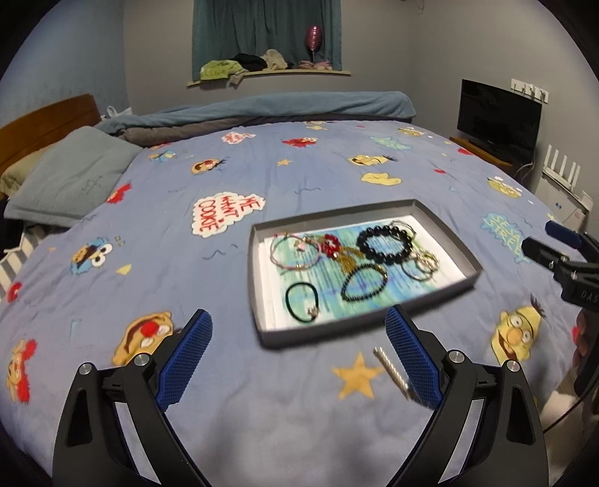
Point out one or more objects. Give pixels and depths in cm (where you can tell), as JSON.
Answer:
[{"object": "blue cartoon-print sheet", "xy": [261, 168], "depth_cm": 59.8}, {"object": "silver twisted bar", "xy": [393, 370], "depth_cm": 20.0}, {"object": "black bead bracelet", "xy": [383, 244]}, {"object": "black hair tie", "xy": [302, 306]}, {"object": "rolled blanket", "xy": [284, 106], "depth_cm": 103.7}, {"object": "TV", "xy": [498, 116]}]

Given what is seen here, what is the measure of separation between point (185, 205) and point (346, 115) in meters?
1.010

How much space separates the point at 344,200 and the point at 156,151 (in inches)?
34.39

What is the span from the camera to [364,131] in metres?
0.896

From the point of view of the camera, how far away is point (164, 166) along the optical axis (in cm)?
67.1

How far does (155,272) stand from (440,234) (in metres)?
0.465

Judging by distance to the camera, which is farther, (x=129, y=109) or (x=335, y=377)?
(x=129, y=109)

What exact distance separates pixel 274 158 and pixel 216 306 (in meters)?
0.511

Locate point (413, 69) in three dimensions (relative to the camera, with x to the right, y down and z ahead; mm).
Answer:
(1210, -1891, 1667)

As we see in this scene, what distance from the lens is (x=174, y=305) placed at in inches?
10.77

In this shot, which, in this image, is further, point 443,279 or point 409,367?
point 443,279

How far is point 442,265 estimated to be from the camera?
29.6 cm

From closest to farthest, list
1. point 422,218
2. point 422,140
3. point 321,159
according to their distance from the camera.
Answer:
point 422,218, point 321,159, point 422,140

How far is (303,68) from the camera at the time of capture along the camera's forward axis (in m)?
1.915

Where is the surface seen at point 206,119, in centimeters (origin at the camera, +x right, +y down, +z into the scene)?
(-46.6, -64.2, 95.8)

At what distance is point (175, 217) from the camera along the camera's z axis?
42.9 centimetres

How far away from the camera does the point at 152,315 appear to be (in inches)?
10.12

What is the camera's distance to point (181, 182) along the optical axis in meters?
0.562
